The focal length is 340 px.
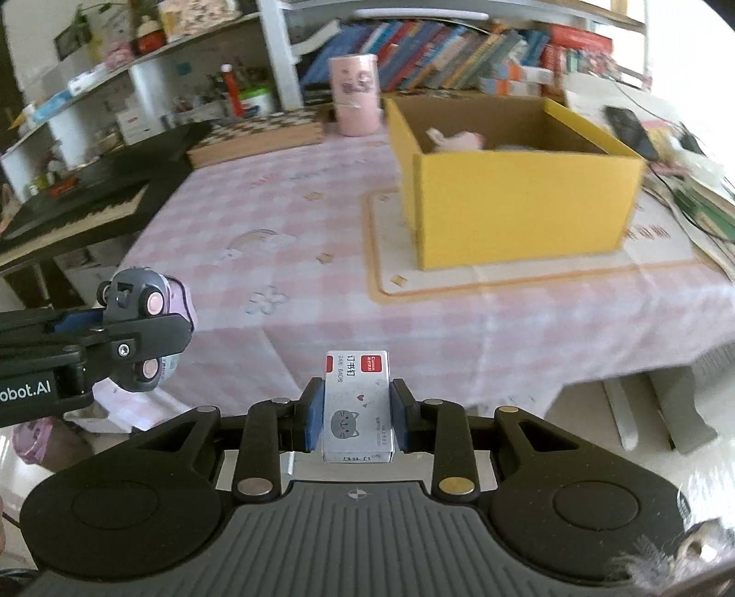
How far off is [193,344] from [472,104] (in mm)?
440

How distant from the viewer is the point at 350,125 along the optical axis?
0.584 m

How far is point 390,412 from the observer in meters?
0.132

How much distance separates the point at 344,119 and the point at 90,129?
0.991 meters

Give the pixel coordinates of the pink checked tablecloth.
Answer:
(294, 230)

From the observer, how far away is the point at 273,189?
482 mm

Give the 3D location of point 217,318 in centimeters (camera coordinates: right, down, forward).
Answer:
(-13.0, 1.2, 31.1)

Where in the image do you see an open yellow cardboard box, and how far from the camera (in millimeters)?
[515, 193], 252 millimeters

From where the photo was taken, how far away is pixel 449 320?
0.285 m

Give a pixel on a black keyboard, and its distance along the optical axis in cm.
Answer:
(87, 198), 62.2 cm

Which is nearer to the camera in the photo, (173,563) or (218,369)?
(173,563)

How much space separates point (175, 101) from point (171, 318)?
3.169ft

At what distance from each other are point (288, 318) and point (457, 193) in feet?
0.583

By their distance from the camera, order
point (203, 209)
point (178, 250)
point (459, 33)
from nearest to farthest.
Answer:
point (178, 250) → point (203, 209) → point (459, 33)

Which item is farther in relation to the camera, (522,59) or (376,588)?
(522,59)

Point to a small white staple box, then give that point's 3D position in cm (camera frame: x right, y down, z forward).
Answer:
(357, 407), at (0.1, 4.1, 13.4)

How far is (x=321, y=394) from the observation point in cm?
12.7

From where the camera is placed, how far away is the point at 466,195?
0.839 feet

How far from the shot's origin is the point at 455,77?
2.194 ft

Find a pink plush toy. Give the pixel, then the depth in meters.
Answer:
(460, 140), 0.345 meters

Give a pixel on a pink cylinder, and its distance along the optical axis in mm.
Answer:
[356, 94], 537 mm

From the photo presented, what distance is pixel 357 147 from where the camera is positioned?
557 millimetres

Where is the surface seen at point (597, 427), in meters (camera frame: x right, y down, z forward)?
(0.759, 0.380, 0.825)
